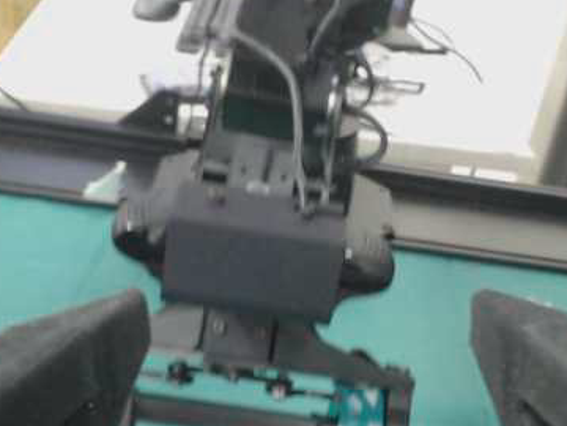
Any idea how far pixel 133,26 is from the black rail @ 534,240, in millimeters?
900 millimeters
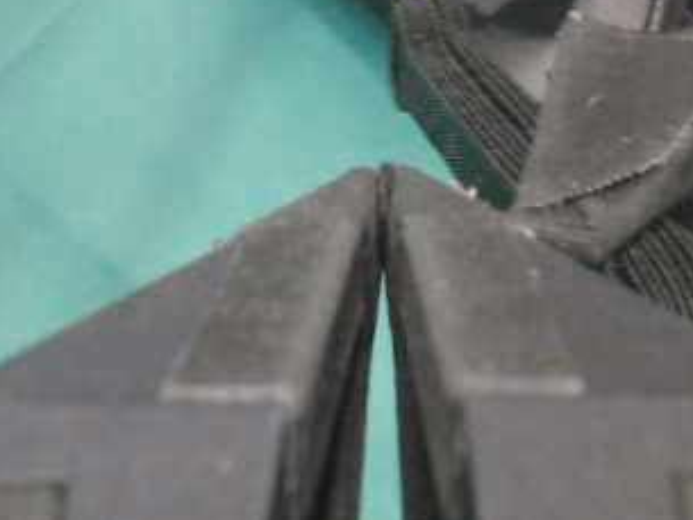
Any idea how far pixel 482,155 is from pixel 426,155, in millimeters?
349 millimeters
